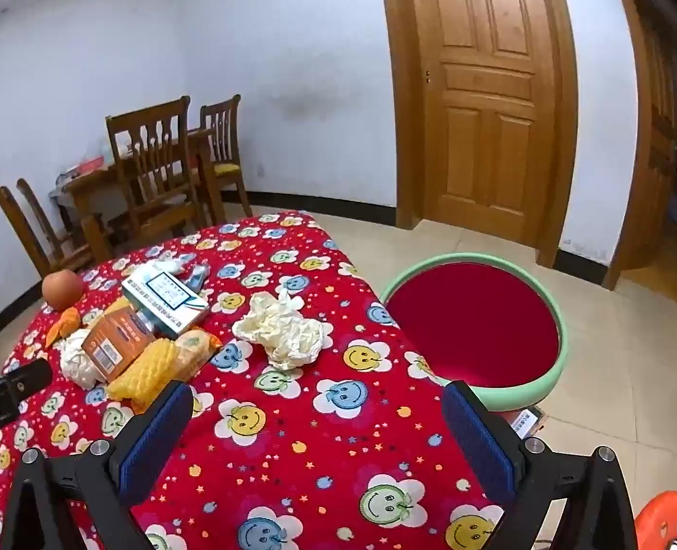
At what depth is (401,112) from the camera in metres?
1.42

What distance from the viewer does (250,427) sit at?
0.18 m

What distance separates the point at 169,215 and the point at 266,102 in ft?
3.78

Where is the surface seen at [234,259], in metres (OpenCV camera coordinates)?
(-0.144, -0.023, 0.396)

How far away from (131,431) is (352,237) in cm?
169.8

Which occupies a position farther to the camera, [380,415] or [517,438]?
[380,415]

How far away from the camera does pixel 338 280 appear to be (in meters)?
0.33

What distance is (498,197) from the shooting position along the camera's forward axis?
153.5 centimetres

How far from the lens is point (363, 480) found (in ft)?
0.47

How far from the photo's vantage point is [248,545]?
106 millimetres

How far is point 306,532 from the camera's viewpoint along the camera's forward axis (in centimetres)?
11.5

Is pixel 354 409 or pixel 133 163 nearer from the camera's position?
pixel 354 409

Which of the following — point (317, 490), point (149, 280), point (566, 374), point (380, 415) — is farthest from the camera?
point (566, 374)

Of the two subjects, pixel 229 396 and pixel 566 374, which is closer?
pixel 229 396

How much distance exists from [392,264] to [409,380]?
127.2 cm

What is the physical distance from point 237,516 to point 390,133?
172.4cm

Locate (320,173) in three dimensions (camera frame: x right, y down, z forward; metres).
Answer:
(-0.117, -0.686, 1.917)

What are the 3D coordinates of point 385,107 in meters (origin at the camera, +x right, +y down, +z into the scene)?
(0.272, -0.931, 1.447)

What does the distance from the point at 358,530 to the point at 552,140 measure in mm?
1801

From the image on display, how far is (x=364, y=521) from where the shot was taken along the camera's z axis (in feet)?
0.40

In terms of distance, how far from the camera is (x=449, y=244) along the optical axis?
159.3 centimetres

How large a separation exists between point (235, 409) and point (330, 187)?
187.7 cm

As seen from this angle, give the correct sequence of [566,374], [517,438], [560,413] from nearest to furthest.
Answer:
[517,438]
[560,413]
[566,374]
